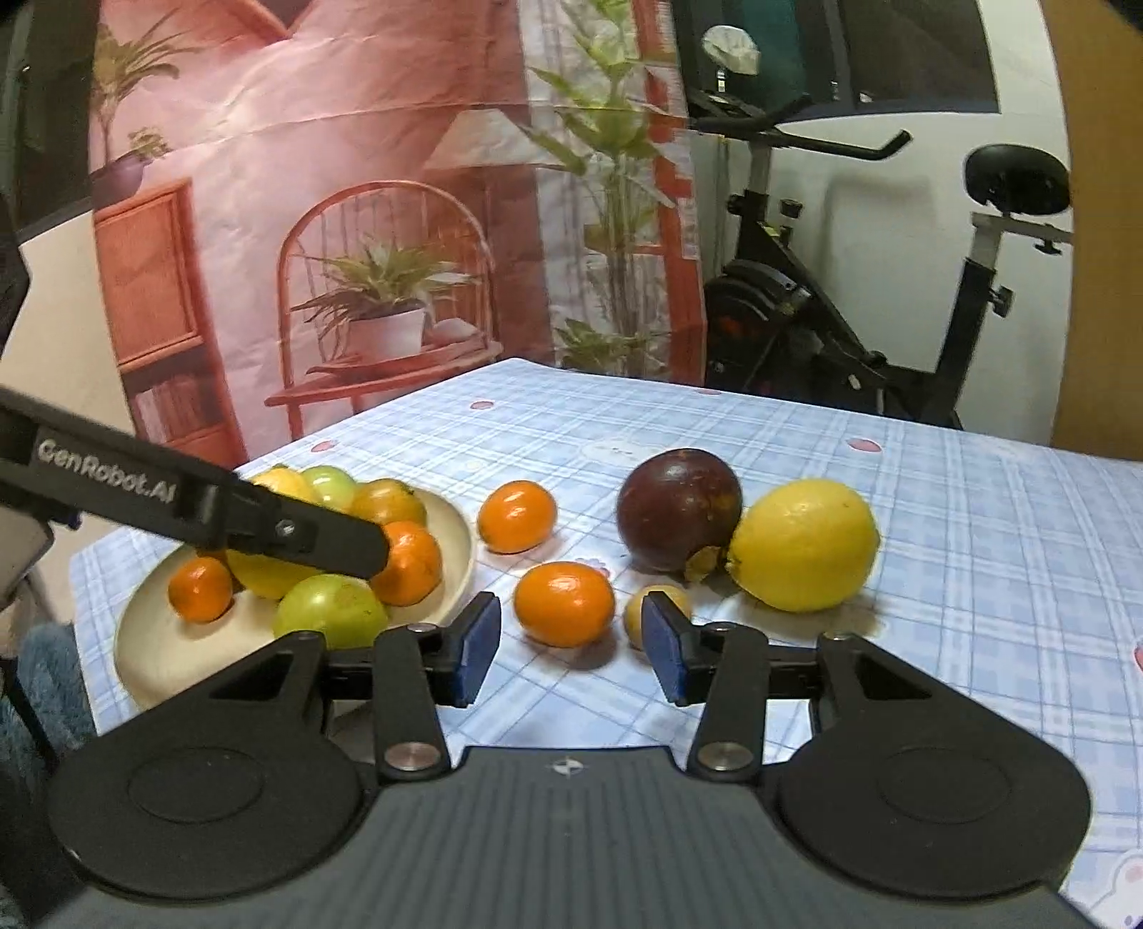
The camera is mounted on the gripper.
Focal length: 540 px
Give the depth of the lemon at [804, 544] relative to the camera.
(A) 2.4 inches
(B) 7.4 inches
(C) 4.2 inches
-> B
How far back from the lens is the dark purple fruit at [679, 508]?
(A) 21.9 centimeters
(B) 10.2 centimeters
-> A
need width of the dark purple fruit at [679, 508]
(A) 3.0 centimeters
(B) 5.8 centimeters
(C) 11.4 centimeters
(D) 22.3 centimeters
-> B
